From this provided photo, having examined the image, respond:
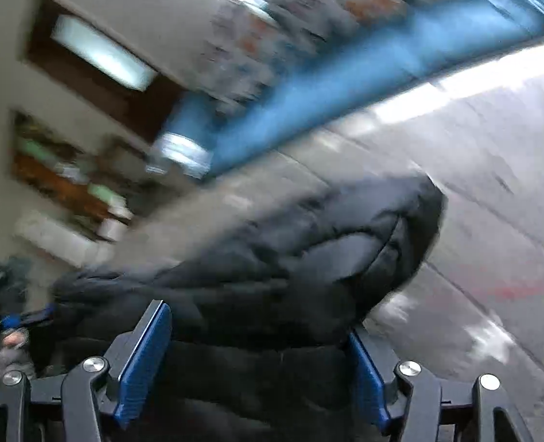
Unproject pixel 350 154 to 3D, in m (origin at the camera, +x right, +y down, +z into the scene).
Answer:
(0.082, -0.068, 0.295)

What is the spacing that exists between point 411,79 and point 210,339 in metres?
1.00

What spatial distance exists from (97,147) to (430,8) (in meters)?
3.41

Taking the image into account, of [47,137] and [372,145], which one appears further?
[47,137]

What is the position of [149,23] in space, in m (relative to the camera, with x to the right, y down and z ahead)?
(-0.820, -1.397, 1.621)

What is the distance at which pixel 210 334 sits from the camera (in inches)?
5.01

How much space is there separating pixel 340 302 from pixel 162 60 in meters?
2.36

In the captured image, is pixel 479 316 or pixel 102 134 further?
pixel 102 134

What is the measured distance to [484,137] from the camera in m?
0.19

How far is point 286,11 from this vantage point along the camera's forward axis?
1256mm

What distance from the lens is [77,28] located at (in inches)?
71.40

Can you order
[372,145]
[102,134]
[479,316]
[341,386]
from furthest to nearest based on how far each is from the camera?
[102,134]
[372,145]
[479,316]
[341,386]

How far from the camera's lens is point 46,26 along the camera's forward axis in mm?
1686

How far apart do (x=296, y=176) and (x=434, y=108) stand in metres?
0.17

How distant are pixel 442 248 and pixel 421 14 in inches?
48.94

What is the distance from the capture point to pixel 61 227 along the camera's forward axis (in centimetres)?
368.6

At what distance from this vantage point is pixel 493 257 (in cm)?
15.0

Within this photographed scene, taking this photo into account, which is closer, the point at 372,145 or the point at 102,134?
the point at 372,145

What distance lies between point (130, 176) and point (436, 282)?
12.385 feet

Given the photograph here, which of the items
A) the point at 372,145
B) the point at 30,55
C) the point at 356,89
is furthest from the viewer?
the point at 30,55

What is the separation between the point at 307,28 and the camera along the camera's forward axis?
50.32 inches

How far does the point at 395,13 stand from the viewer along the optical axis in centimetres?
103.9

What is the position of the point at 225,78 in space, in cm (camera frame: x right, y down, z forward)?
(-26.3, -84.9, 161.5)
